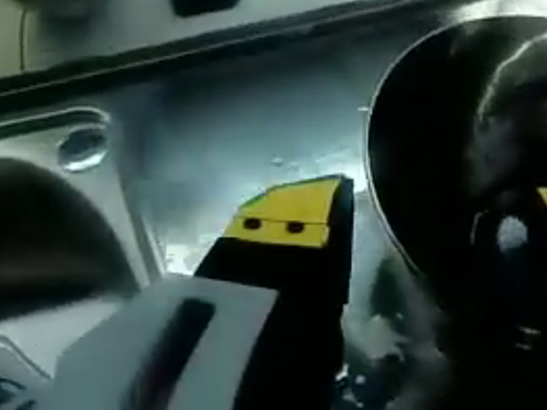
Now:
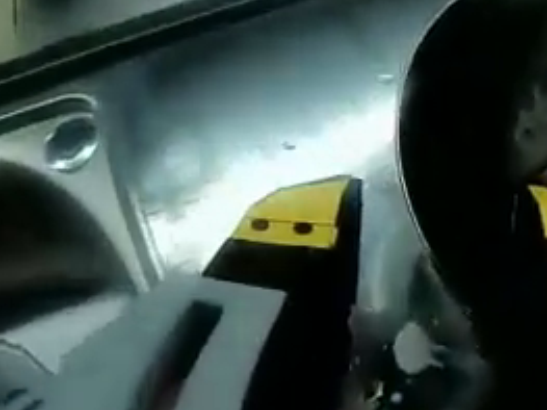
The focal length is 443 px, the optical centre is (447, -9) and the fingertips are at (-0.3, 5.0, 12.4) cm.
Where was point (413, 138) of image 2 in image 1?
[382, 158]
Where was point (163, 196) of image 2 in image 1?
[168, 204]
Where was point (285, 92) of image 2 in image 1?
[281, 120]
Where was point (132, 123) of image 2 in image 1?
[140, 138]
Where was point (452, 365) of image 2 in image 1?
[412, 357]
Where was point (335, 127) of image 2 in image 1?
[323, 152]
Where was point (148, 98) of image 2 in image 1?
[156, 117]
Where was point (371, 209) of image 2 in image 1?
[357, 212]
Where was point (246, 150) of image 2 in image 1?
[246, 169]
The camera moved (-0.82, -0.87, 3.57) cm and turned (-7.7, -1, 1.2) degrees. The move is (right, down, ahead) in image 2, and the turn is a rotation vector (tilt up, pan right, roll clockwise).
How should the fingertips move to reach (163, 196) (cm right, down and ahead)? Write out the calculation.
Same point in image 1: (168, 204)
Lens distortion: large, but it mostly cancels out here
Without the rotation = (168, 204) rotated by (7.7, 1, -1.2) degrees = (197, 138)
Parallax in y = 138 - 196 = -58 px
Pixels from centre = 138 - (-9) = 147 px
Depth = (focal length × move down - pixels from centre × move ahead) / parallax = (443 × (-0.87) - 147 × 3.57) / (-58) = (-385.41 - 524.79) / (-58) = -910.2 / (-58) = 15.7 cm
Right of the camera ≈ -13.1 cm
Down from the camera ≈ 9.5 cm
From the fingertips = (right, down, depth) - fingertips = (-13.1, 9.5, 15.7) - (-0.3, 5.0, 12.4) = (-12.8, 4.5, 3.3) cm
Is that point where the fingertips would close? no
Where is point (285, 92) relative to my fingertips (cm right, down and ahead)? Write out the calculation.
Same point in image 1: (281, 120)
Lens distortion: too large to triangulate
Depth ≈ 23.4 cm
Right of the camera ≈ -9.1 cm
Down from the camera ≈ 5.7 cm
From the fingertips = (right, down, depth) - fingertips = (-9.1, 5.7, 23.4) - (-0.3, 5.0, 12.4) = (-8.8, 0.7, 11.0) cm
Is that point where the fingertips would close? no
